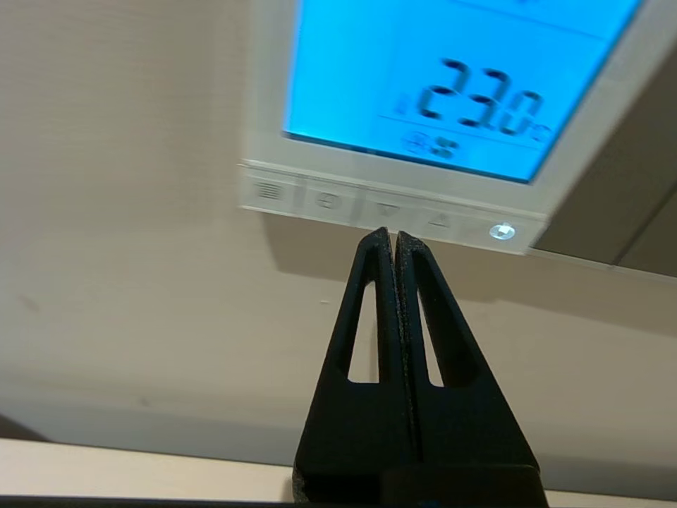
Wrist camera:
<question>Distance from the small lit round button at (501, 230) to point (140, 106)? Give it in cm. Tell me briefly.</question>
<answer>Approximately 10.7 cm.</answer>
<question>what is distance of the down-arrow button at (387, 209) to the camera
Give it in cm. Tell me briefly.</question>
<answer>It's 12.8 cm away.</answer>
<question>Point (126, 401) from the down-arrow button at (387, 209), distance? Give it in cm. Tell me briefly.</question>
<answer>Roughly 21.4 cm.</answer>
<question>Estimate the real-world distance between point (204, 403) and point (91, 121). Give it in cm. Tell me briefly.</question>
<answer>Around 17.7 cm.</answer>
